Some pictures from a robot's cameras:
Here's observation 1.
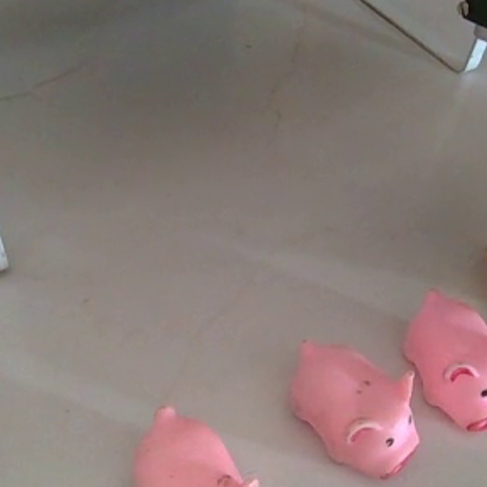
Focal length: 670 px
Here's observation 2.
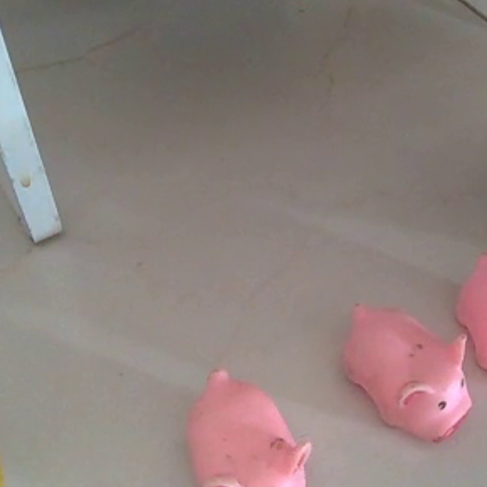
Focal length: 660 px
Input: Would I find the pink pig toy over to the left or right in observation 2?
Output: right
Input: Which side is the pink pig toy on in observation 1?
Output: right
